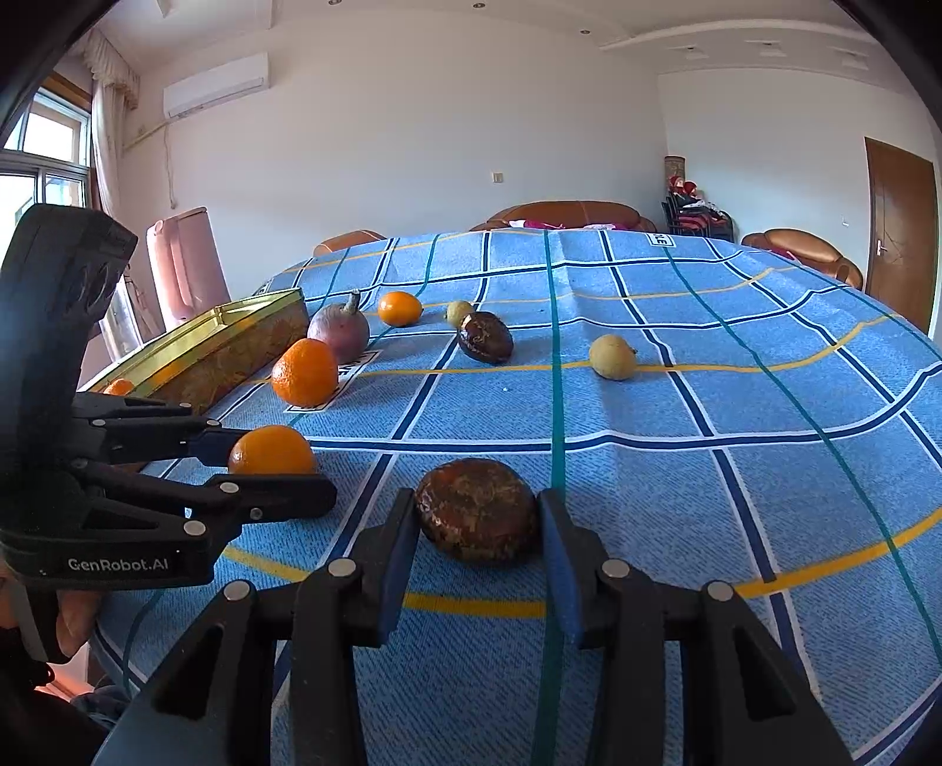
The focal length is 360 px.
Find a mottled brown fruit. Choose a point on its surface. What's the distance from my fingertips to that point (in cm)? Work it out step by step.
Where the fingertips would meet: pixel (478, 505), depth ≈ 12.9 cm
Mottled brown fruit: pixel (476, 506), depth ≈ 10.2 cm
Forward = object depth - fingertip depth = 10.2 - 12.9 = -2.7 cm
Right of the fingertips ≈ -0.1 cm
Down from the fingertips ≈ -0.7 cm
Straight-line distance = √(forward² + right² + down²) = √((-2.7)² + (-0.1)² + (-0.7)²) = 2.8 cm
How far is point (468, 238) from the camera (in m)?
0.446
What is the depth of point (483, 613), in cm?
9.4
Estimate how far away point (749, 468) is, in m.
0.123
